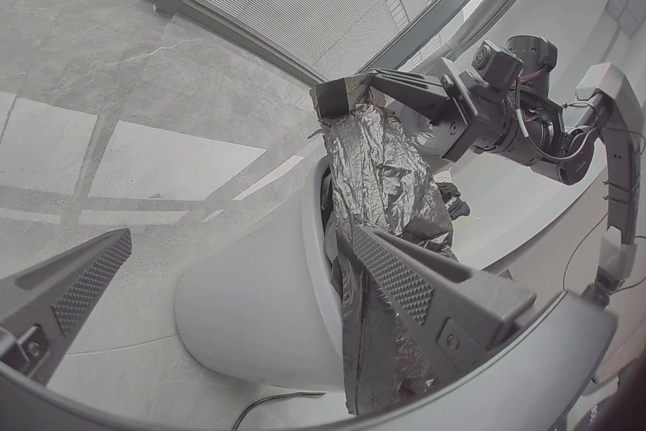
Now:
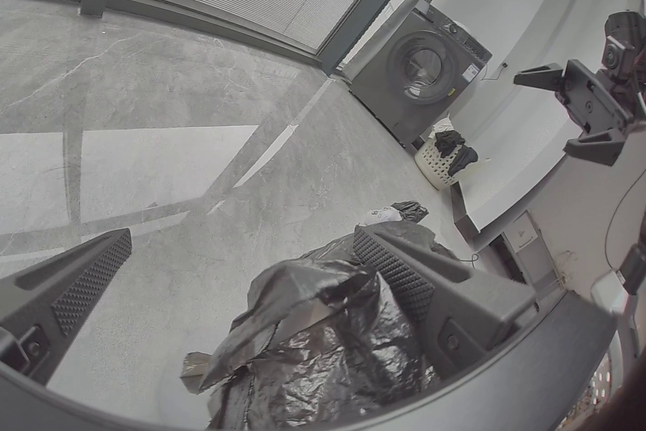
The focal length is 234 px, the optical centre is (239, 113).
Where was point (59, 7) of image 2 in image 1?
[139, 0]
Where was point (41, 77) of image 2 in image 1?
[128, 52]
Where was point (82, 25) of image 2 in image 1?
[155, 20]
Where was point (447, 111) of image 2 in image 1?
[449, 166]
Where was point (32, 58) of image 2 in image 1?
[121, 36]
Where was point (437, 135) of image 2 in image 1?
[437, 184]
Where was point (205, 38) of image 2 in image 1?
[248, 54]
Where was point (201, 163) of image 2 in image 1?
[235, 145]
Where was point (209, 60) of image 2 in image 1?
[249, 73]
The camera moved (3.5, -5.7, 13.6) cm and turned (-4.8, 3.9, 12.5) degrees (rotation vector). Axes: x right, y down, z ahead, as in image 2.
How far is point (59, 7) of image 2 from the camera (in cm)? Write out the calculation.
In image 1: (139, 0)
Lens distortion: too large to triangulate
Depth ≈ 52.1 cm
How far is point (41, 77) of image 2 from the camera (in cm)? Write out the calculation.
In image 1: (128, 52)
Lens distortion: too large to triangulate
Depth ≈ 34.3 cm
